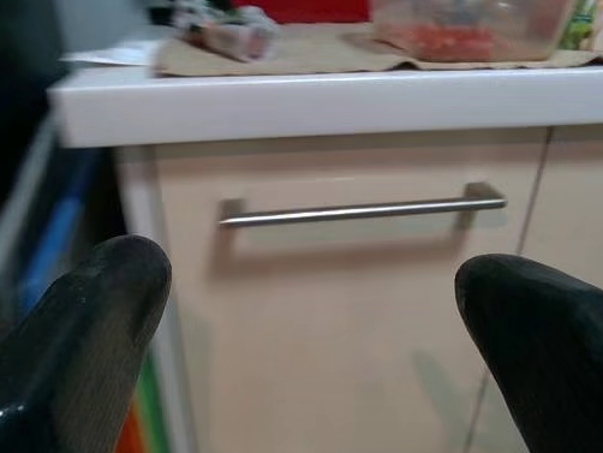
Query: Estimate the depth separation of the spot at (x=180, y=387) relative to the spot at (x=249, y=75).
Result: 3.8 inches.
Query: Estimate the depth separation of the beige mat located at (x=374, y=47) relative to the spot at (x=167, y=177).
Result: 3.1 inches.
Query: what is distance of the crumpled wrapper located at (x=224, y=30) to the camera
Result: 14.3 inches.
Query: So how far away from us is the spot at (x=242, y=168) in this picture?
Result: 12.6 inches.
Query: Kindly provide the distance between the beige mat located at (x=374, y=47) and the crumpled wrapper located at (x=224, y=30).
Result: 4.7 inches.
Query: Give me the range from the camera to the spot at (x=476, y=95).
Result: 12.9 inches.
